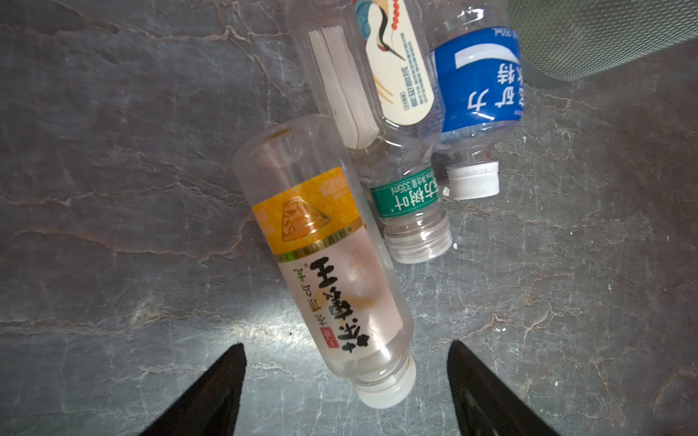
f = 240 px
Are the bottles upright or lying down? lying down
Judge whether the spot at pixel column 484, row 152 lies more than 200 mm away from the camera. no
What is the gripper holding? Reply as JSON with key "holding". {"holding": null}
Give me the range from the camera to the blue-labelled bottle at column 477, row 86. Give it in millimeters. Answer in a sentence. From where the picture was taken, the blue-labelled bottle at column 477, row 86 is about 138 mm away.
Find the distance between the yellow-labelled bottle at column 321, row 256 and the camera. Give it in millimeters. Answer in a sentence. Along the camera's viewing axis, the yellow-labelled bottle at column 321, row 256 is 112 mm out.
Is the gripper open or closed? open
